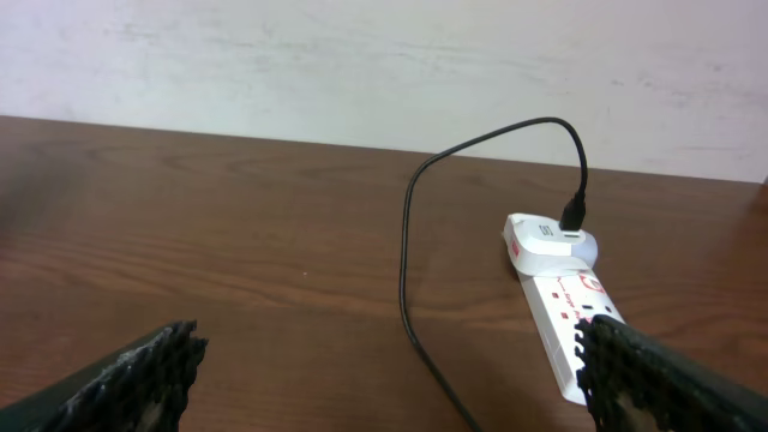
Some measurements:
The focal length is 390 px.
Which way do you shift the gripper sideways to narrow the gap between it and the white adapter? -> Right
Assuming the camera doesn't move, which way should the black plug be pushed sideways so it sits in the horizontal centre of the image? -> Left
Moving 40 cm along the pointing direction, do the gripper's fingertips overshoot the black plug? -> Yes
